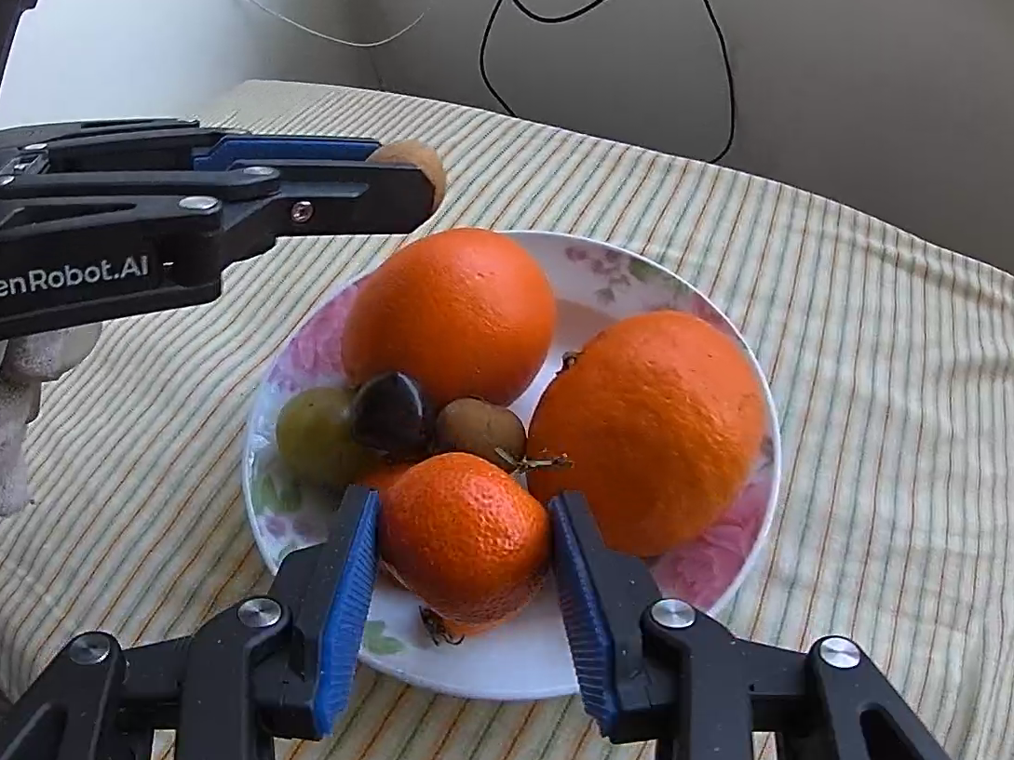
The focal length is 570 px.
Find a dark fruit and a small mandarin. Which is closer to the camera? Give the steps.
Dark fruit: at (393, 413), depth: about 16.1 cm
Small mandarin: at (465, 538), depth: about 10.6 cm
Comparison: 10.6 < 16.1
Closer to the camera: small mandarin
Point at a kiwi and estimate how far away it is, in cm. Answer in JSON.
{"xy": [439, 174], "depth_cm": 15.7}
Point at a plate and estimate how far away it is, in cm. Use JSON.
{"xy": [508, 664], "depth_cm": 13.5}
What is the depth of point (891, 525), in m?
0.163
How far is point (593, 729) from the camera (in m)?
0.145
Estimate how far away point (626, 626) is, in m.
0.077
